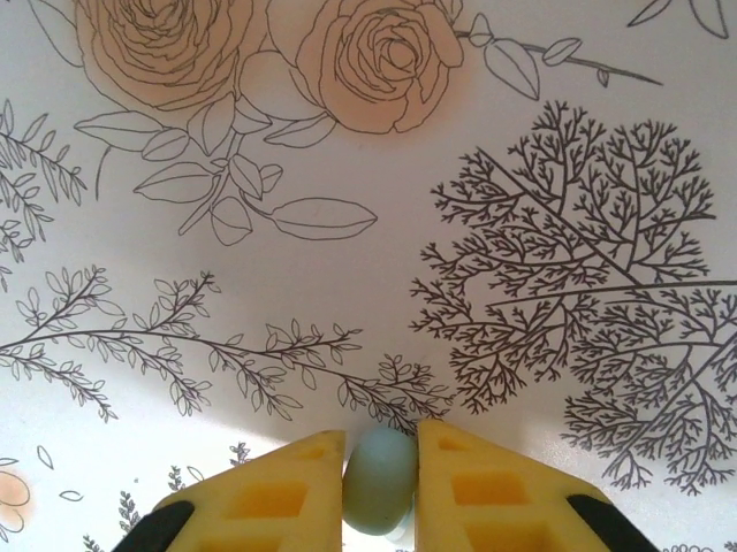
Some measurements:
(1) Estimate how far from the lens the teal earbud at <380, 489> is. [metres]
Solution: 0.084
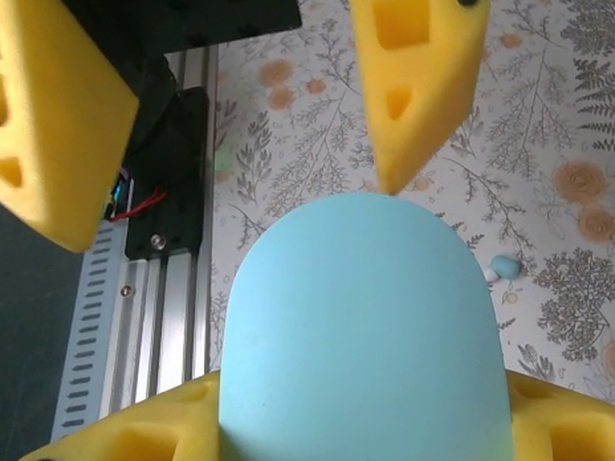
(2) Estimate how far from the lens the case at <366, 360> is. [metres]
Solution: 0.070
